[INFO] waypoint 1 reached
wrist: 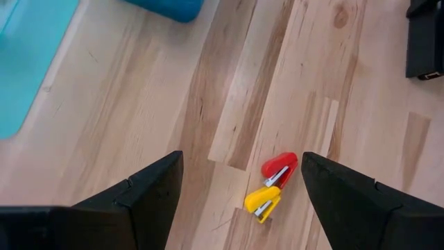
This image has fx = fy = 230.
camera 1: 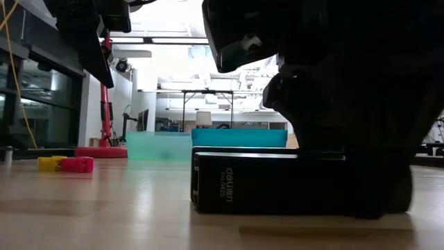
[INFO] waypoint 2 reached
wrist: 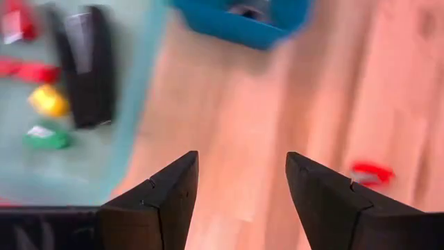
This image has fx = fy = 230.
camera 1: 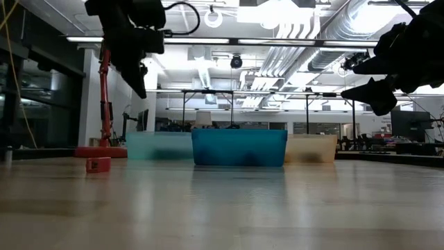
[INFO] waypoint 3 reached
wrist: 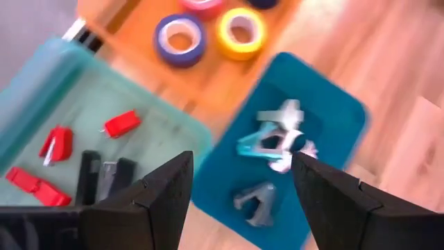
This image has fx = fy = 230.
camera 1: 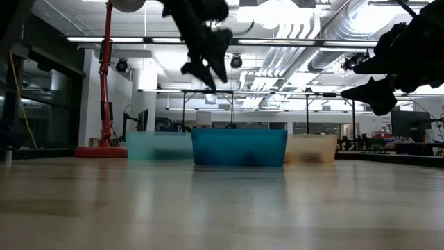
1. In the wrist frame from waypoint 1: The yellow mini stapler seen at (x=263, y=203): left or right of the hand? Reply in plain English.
I'm going with right.
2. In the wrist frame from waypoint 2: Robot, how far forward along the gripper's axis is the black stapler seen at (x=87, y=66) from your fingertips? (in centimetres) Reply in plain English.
12.3 centimetres in the pointing direction.
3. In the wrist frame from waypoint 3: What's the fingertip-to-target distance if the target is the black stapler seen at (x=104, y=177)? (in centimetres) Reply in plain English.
19.3 centimetres, roughly.
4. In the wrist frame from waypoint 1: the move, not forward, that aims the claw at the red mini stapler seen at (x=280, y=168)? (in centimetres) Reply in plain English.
Shift it 5.0 centimetres to the right and 6.8 centimetres down.
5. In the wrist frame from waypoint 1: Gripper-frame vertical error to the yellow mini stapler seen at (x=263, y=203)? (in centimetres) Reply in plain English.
Approximately 9.7 centimetres down.
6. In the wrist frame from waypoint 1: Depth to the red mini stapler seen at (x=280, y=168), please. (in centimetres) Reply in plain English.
The camera is 24.0 centimetres from the red mini stapler seen at (x=280, y=168).
